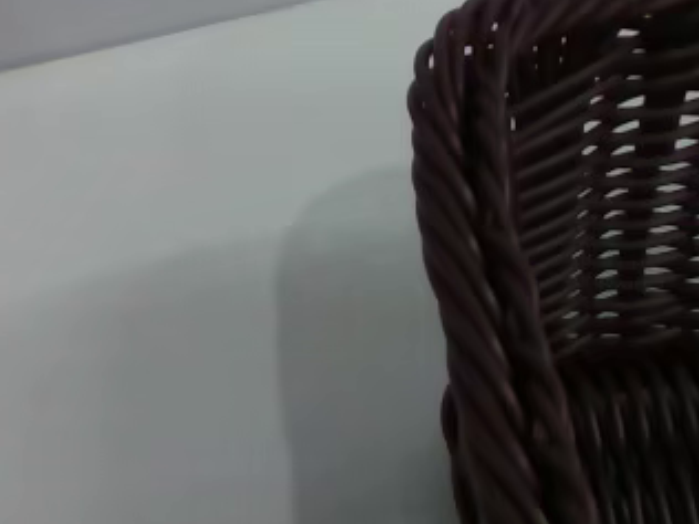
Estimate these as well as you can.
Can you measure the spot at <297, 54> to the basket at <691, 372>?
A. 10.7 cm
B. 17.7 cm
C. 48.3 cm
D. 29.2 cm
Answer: B
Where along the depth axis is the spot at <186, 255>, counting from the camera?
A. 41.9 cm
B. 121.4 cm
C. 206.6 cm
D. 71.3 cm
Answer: A
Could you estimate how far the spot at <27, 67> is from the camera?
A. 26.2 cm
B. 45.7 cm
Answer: B
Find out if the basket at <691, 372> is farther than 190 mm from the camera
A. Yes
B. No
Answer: A
